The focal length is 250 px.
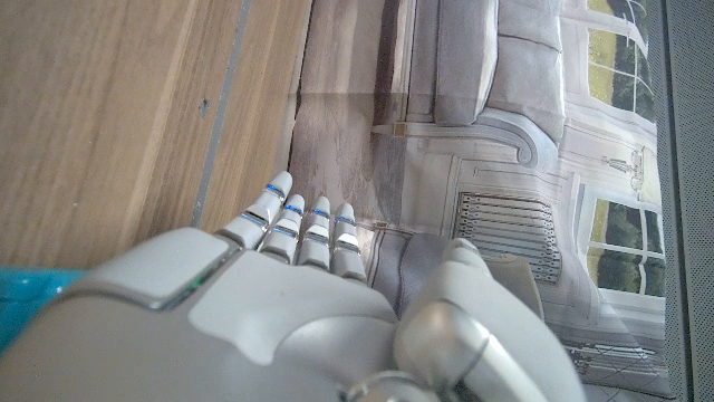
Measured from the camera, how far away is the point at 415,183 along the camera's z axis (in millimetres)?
494

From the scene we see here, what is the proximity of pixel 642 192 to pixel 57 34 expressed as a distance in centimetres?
85.7

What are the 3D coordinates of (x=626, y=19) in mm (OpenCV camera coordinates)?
(611, -386, 552)

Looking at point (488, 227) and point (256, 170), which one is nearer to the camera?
point (256, 170)

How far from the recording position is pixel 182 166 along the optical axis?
20.3 cm

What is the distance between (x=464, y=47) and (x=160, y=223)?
569 mm

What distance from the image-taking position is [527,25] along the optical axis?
51.5 centimetres

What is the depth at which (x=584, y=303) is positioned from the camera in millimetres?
448

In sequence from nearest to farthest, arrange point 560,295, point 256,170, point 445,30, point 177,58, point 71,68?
1. point 71,68
2. point 177,58
3. point 256,170
4. point 560,295
5. point 445,30

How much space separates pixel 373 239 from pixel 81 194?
0.430 metres

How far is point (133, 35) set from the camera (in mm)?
138

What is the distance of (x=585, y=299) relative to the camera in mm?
448

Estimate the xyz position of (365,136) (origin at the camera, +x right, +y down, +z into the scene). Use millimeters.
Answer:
(27, -135, 515)

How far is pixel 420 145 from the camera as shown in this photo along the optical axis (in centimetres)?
48.6

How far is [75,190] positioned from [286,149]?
40.3 cm

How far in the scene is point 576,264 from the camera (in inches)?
18.00

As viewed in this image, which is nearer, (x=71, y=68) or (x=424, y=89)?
(x=71, y=68)

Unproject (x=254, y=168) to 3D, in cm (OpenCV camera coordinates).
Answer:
(-15.4, -5.7, 39.1)

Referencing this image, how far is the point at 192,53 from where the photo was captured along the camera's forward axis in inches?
7.56

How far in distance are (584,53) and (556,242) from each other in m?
0.390

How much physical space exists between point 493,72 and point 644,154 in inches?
15.21

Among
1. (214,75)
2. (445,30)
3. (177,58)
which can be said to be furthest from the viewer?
(445,30)

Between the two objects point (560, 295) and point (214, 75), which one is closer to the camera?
point (214, 75)
